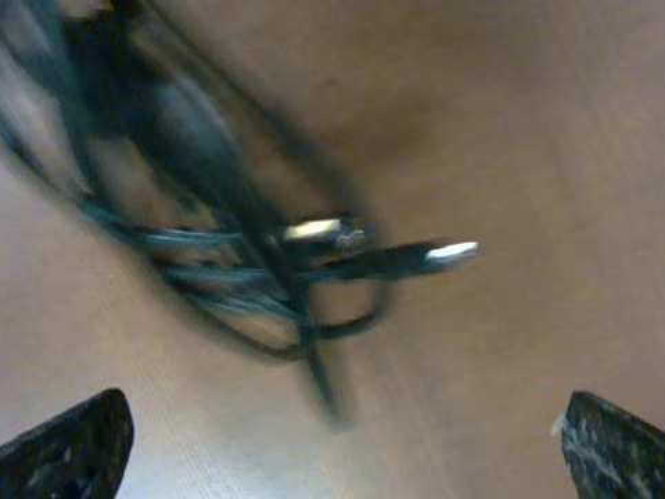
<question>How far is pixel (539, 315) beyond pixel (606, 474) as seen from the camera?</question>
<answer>15.5 cm</answer>
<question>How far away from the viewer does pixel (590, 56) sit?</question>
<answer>23.5 cm</answer>
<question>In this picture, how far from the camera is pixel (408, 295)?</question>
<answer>22.5 cm</answer>
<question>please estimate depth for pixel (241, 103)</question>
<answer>21.4 cm</answer>
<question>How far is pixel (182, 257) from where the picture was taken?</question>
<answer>21.2 cm</answer>
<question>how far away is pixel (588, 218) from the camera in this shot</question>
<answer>23.6 cm</answer>
